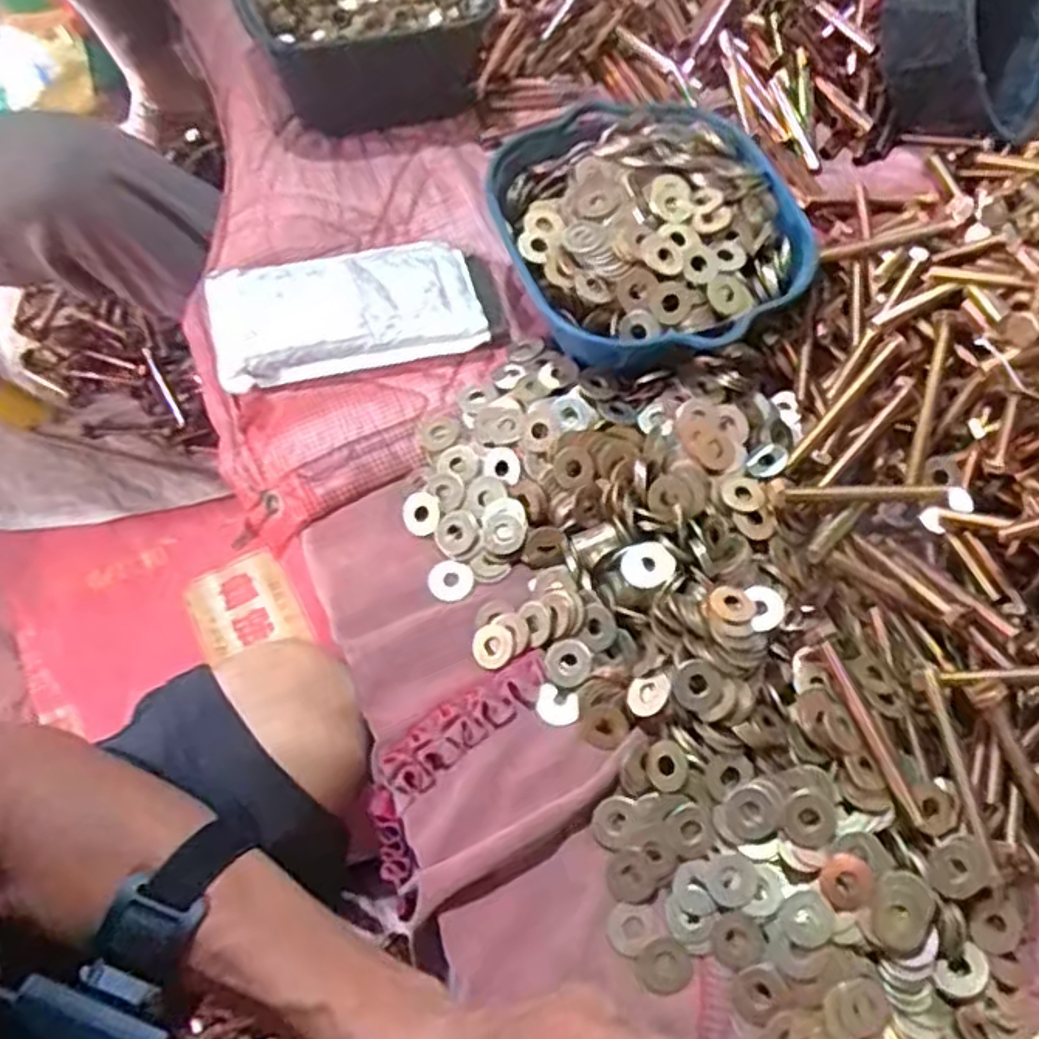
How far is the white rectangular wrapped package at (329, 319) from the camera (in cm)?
55.5
